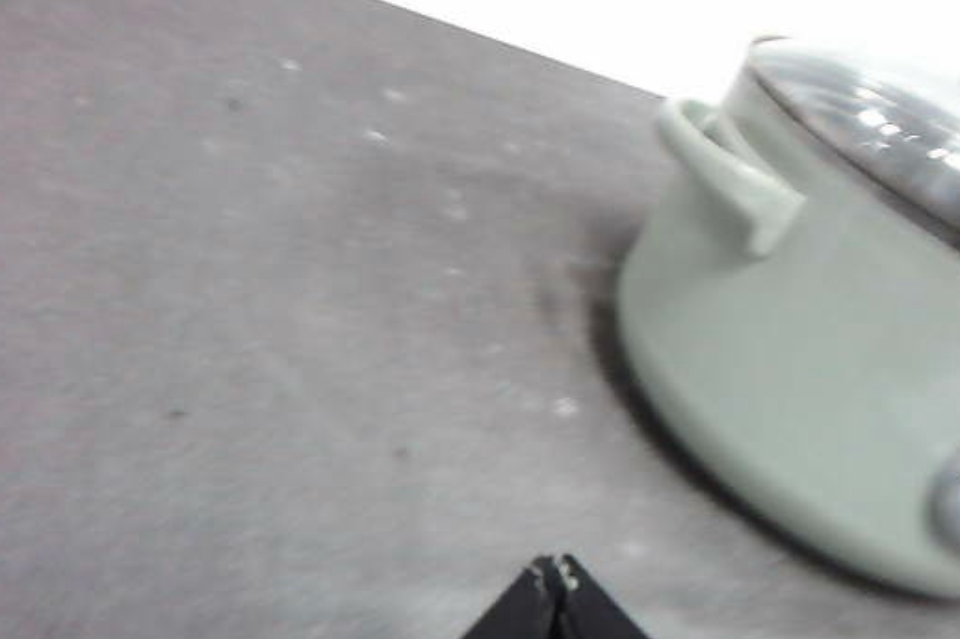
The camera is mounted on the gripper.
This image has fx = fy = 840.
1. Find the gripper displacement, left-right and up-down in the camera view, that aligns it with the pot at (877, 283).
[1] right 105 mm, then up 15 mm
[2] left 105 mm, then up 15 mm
[1]
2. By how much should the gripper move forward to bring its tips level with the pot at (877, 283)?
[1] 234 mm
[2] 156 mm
[2]
